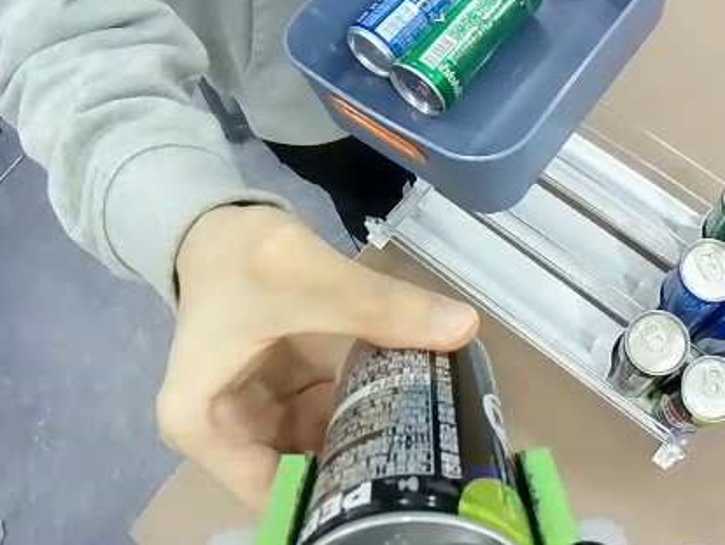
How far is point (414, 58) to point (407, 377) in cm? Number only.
31.9
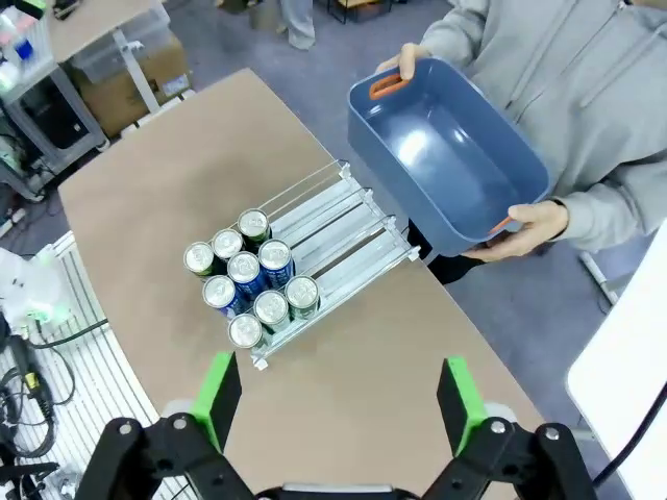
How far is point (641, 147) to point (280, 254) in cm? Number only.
57.9
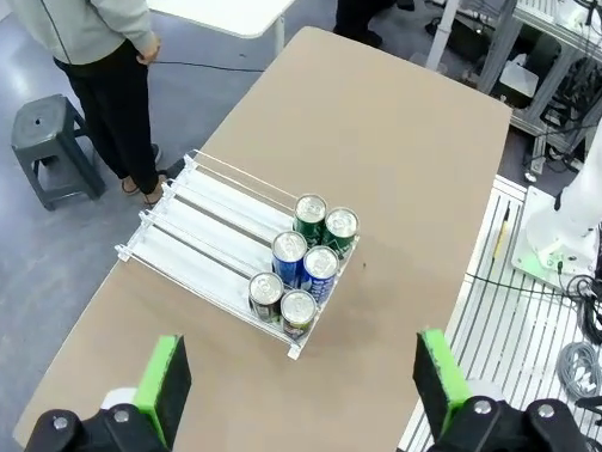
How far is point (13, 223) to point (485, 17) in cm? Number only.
308.1
